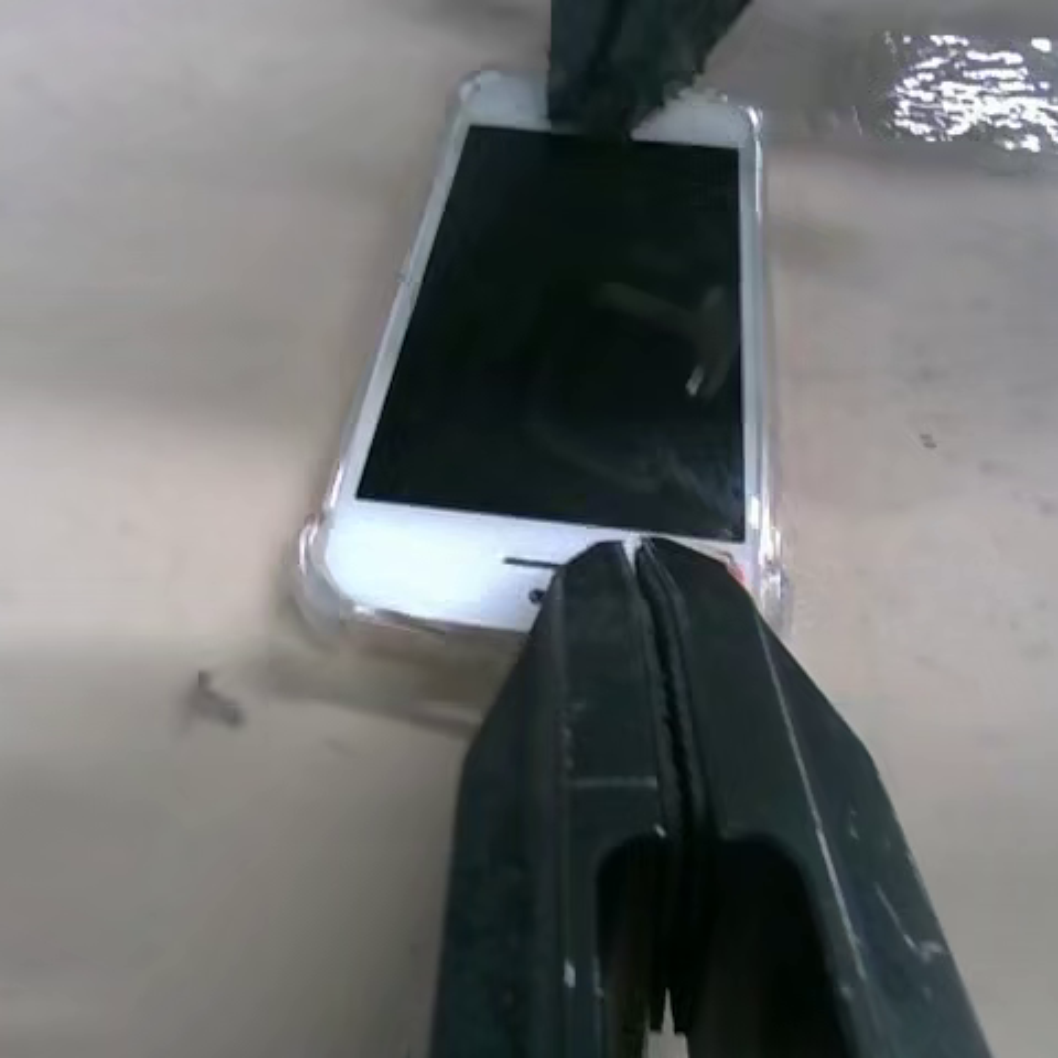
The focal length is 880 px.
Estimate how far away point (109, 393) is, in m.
0.119
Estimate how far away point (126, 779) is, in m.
0.089
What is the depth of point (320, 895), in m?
0.083
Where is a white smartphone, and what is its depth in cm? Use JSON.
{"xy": [558, 402], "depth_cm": 11.5}
